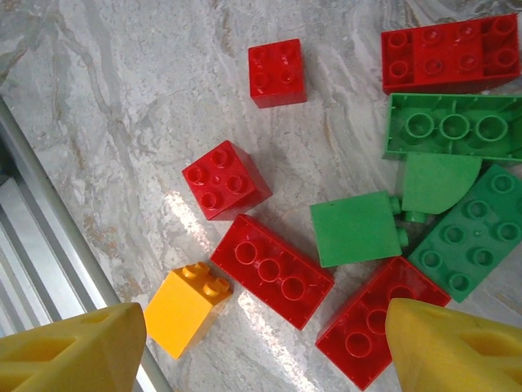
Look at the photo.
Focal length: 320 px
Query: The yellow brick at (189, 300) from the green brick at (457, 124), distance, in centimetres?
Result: Close to 17 centimetres.
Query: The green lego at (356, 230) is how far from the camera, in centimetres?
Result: Approximately 16 centimetres.
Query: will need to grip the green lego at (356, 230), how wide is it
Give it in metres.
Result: Looks like 0.04 metres.
